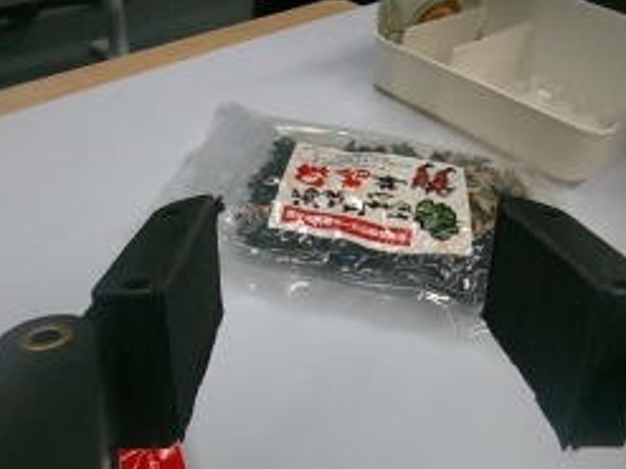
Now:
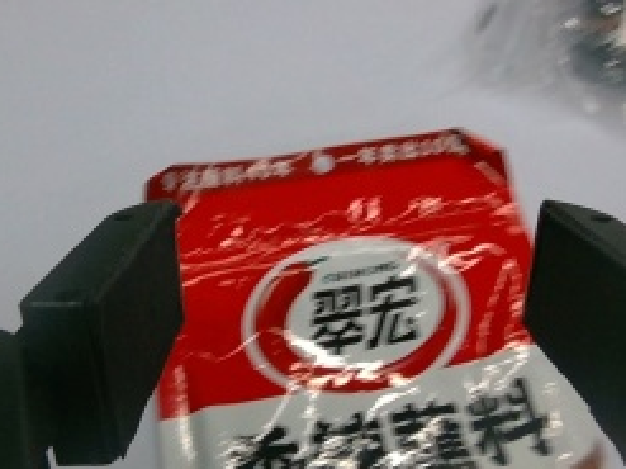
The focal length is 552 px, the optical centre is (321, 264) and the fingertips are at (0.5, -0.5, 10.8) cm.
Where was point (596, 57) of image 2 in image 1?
[254, 241]
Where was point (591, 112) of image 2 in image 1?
[255, 289]
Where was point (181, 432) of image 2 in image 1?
out of view
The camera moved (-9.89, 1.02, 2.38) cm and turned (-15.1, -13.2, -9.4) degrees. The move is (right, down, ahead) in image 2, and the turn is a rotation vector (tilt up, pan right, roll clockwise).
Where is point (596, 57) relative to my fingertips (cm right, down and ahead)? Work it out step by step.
In image 1: (254, 241)
Lens distortion: small
With the camera's turn undone = (254, 241) rotated by (15.1, 13.2, 9.4) degrees = (399, 90)
Parallax in x = 399 - 596 = -197 px
Pixels from centre = 399 - 321 = 78 px
Depth = (focal length × move right - pixels from centre × move ahead) / parallax = (552 × (-9.89) - 78 × 2.38) / (-197) = (-5459.28 - 185.64) / (-197) = -5644.92 / (-197) = 28.7 cm
Right of the camera ≈ 14.4 cm
Down from the camera ≈ -10.9 cm
From the fingertips = (right, down, depth) - fingertips = (14.4, -10.9, 28.7) - (0.5, -0.5, 10.8) = (13.9, -10.4, 17.9) cm
Would the fingertips close on that exact spot? no
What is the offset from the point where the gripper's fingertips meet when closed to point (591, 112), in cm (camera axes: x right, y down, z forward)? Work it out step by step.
In image 1: (255, 289)
Lens distortion: small
With the camera's turn undone = (255, 289) rotated by (15.1, 13.2, 9.4) degrees = (392, 141)
Parallax in x = 392 - 591 = -199 px
Pixels from centre = 392 - 321 = 71 px
Depth = (focal length × move right - pixels from centre × move ahead) / parallax = (552 × (-9.89) - 71 × 2.38) / (-199) = (-5459.28 - 168.98) / (-199) = -5628.26 / (-199) = 28.3 cm
Right of the camera = (x - centre x) × depth / focal length = (591 - 321) × 28.3 / 552 = 13.8 cm
Down from the camera = (y - centre y) × depth / focal length = (112 - 264) × 28.3 / 552 = -7.8 cm
From the fingertips = (right, down, depth) - fingertips = (13.8, -7.8, 28.3) - (0.5, -0.5, 10.8) = (13.3, -7.3, 17.5) cm
Would the fingertips close on that exact spot? no
